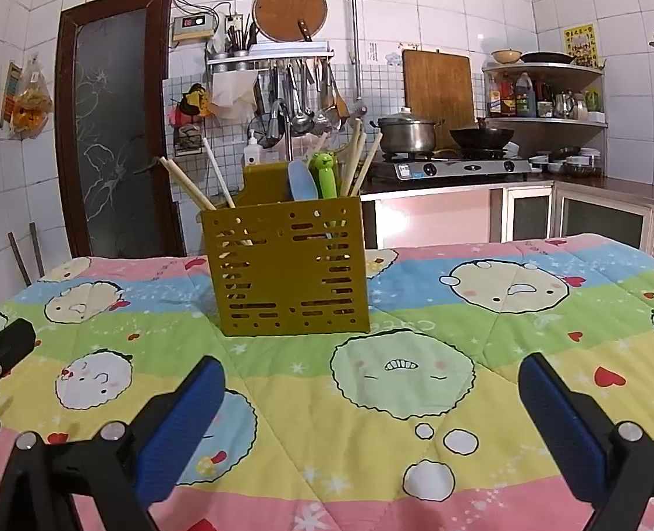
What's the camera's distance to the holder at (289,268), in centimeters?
Roughly 32.9 cm
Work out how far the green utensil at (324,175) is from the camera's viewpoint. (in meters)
Roughly 0.356 m
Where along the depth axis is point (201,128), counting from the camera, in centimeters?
Roughly 146.9 cm
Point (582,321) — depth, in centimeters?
Roughly 27.2 cm
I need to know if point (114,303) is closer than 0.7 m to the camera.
Yes
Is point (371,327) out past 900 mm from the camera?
No
